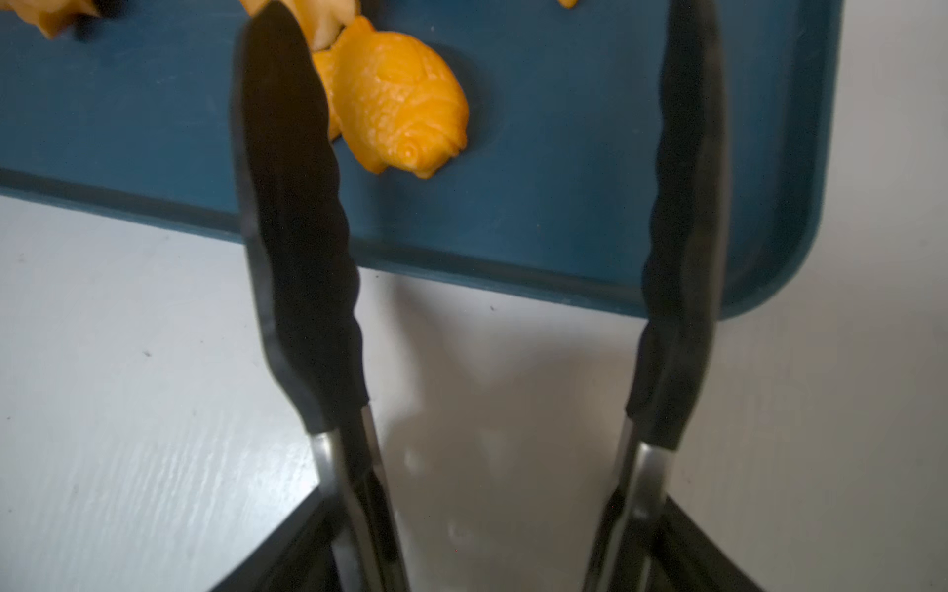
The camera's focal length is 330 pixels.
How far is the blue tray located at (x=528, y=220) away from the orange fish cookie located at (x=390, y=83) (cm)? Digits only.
5.6
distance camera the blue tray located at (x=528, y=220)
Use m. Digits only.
0.106
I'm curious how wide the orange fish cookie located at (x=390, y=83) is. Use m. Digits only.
0.048
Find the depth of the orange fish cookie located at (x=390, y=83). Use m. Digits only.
0.096
